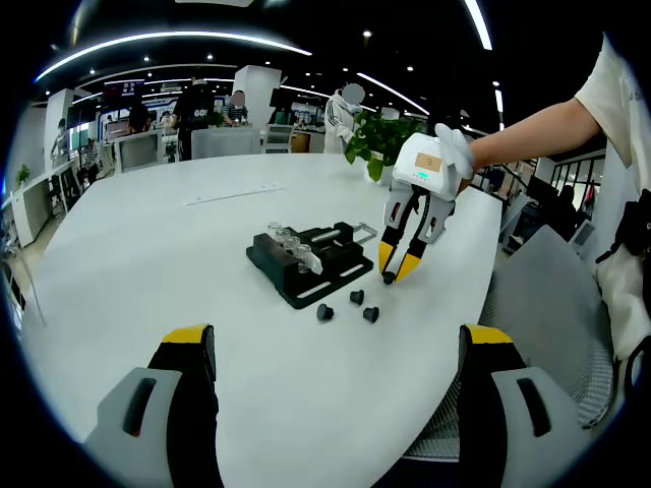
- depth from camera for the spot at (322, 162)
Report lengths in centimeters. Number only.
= 111.4
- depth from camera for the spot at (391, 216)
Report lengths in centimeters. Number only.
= 27.7
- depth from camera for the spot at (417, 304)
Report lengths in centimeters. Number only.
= 27.1
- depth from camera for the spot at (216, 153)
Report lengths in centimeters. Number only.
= 102.6
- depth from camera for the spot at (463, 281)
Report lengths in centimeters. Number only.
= 33.4
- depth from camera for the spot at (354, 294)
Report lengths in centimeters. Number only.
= 25.8
